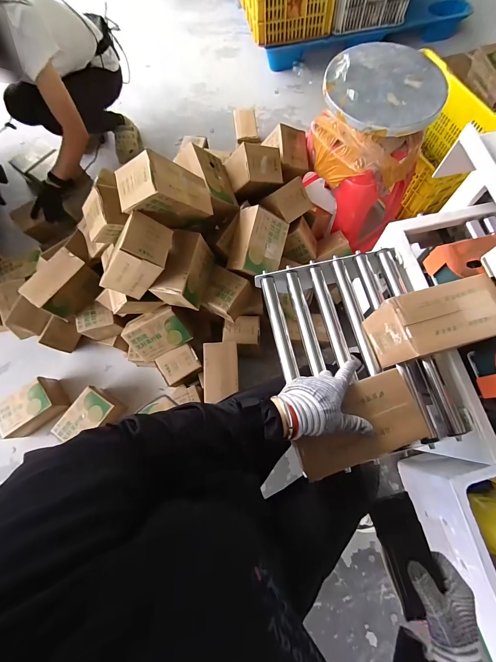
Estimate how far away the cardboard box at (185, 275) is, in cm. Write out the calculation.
Opposite edges: (196, 232), (172, 305)
Actual span ≈ 21.4 cm
Span in the image = √((196 - 172)² + (305 - 232)²) = 77 px
Focal length ≈ 290 px
Distance = focal length × actual span / span in the image = 290 × 21.4 / 77 = 80.6 cm
